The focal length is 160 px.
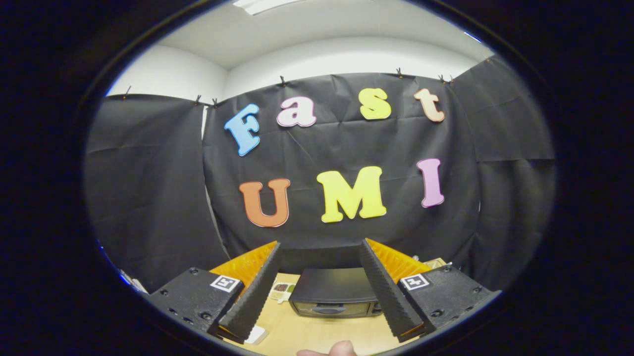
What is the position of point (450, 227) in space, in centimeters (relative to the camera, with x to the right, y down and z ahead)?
(82.7, 34.8, 71.4)

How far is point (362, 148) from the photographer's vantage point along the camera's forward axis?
814 millimetres

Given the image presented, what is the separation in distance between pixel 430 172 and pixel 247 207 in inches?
42.33

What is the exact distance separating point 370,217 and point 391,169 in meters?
0.32

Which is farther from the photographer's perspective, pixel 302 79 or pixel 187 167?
pixel 302 79

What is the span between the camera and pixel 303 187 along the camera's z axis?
83.8 cm

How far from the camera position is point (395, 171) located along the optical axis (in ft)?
2.59

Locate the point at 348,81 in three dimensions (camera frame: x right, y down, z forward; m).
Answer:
(0.177, -0.736, 0.827)

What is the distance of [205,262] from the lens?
0.65 m

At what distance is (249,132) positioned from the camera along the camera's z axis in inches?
34.95

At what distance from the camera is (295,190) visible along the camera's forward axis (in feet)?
2.76

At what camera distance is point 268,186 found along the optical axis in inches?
33.62

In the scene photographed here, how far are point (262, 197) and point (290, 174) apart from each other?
0.722 ft

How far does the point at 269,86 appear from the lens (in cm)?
88.7

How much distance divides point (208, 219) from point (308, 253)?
0.68 meters

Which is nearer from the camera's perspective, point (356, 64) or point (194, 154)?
point (194, 154)

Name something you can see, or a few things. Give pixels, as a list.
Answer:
- white ceiling (310,23)

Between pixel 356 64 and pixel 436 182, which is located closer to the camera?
pixel 436 182
